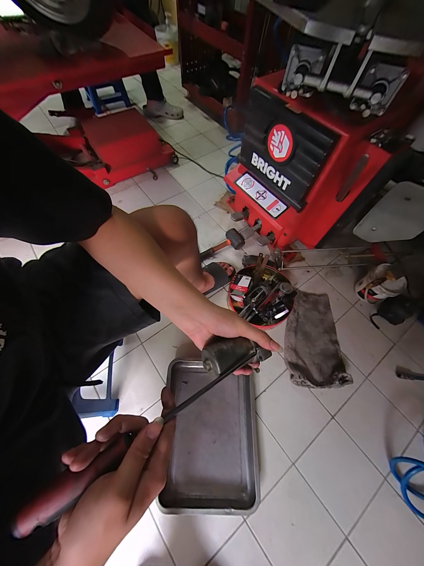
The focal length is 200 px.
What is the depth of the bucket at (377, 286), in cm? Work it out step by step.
Edges: (356, 295), (405, 276)
Actual size ≈ 21.5 cm
Apparent size = √((405 - 356)² + (295 - 276)²) = 53 px
Distance = focal length · actual size / apparent size = 200 · 21.5 / 53 = 81.1 cm
